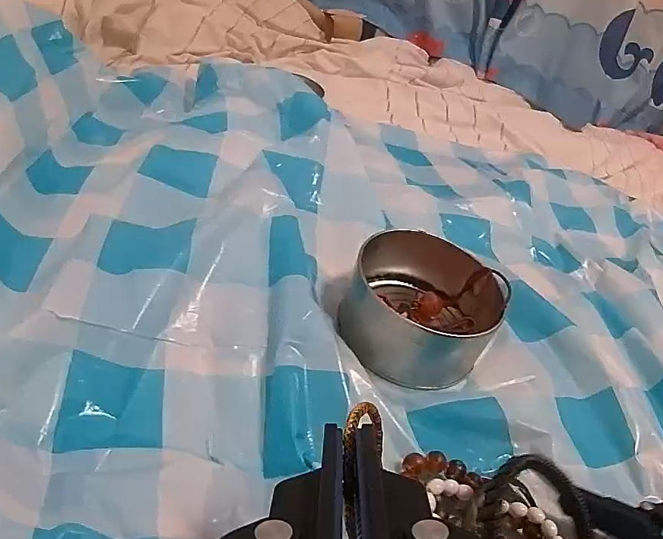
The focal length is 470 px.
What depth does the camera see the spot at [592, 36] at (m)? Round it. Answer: 0.90 metres
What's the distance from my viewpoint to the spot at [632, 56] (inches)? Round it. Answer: 38 inches
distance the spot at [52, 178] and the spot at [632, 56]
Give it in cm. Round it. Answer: 131 centimetres
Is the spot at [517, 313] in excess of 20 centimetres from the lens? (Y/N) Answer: Y
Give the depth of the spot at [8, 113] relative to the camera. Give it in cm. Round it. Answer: 27 centimetres
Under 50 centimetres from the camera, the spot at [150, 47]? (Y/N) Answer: N
